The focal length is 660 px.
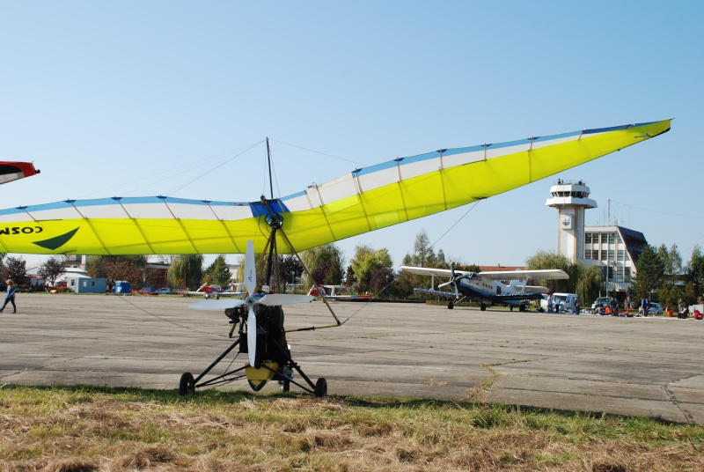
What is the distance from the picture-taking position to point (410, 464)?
5.90 metres

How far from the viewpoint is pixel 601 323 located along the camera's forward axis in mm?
39500

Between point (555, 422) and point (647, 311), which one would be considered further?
point (647, 311)

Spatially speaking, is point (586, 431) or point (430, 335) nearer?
point (586, 431)

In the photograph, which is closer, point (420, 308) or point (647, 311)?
point (420, 308)

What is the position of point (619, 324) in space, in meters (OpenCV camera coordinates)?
(15.83, 5.22, 39.06)

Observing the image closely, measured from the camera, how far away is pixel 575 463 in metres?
5.97

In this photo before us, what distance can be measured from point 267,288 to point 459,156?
3.37m

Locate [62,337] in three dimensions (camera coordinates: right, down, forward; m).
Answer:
(-7.90, 2.78, 18.08)

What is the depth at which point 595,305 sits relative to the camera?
228ft

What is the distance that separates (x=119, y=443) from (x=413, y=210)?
5.96 m

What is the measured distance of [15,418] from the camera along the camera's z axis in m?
7.01

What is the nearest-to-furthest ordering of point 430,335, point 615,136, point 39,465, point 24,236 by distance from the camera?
point 39,465 < point 615,136 < point 24,236 < point 430,335

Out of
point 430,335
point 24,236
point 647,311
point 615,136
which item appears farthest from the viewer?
point 647,311

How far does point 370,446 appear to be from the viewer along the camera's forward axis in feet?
21.1

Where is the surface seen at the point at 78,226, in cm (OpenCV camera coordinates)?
(-453, -15, 1097)

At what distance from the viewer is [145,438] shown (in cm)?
653

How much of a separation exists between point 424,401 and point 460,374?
340 centimetres

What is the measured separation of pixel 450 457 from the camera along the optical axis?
6109 mm

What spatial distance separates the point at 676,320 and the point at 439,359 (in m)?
44.4

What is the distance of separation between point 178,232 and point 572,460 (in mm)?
7418

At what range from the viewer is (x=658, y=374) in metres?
14.0

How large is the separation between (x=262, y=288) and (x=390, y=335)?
13.6m
